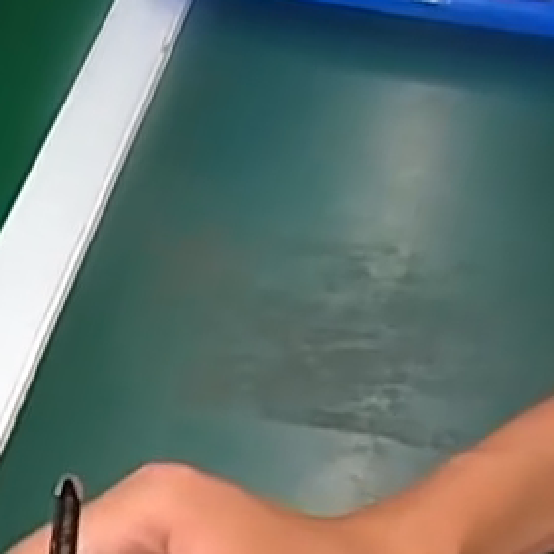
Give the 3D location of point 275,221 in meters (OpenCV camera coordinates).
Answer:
(-0.001, -0.026, 0.543)

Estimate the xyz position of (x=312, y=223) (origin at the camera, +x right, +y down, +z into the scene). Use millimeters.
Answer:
(16, -25, 542)

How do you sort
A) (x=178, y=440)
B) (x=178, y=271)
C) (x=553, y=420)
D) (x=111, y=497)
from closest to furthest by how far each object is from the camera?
1. (x=111, y=497)
2. (x=553, y=420)
3. (x=178, y=440)
4. (x=178, y=271)

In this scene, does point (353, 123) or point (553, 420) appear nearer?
point (553, 420)

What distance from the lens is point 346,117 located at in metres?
0.60

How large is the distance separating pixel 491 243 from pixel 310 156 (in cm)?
10.3

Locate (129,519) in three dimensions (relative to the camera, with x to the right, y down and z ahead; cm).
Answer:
(-4.4, 7.2, 35.2)

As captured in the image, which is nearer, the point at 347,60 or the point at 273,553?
the point at 273,553

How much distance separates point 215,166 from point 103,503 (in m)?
0.24

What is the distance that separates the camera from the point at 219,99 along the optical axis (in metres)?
0.60

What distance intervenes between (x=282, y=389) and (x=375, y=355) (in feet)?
0.14

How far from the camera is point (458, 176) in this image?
56.5cm

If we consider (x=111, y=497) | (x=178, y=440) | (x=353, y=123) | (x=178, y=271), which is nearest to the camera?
(x=111, y=497)

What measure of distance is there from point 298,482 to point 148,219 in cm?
14.6

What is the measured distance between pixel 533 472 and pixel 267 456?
114 millimetres

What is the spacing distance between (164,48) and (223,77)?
37 mm

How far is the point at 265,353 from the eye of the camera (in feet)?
1.62

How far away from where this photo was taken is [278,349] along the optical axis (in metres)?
0.49

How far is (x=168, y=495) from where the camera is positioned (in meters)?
0.36

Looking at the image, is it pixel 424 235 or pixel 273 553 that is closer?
pixel 273 553

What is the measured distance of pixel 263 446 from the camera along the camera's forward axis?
1.531ft

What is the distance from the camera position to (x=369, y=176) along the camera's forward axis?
22.23 inches

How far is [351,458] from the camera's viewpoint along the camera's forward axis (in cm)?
46.4
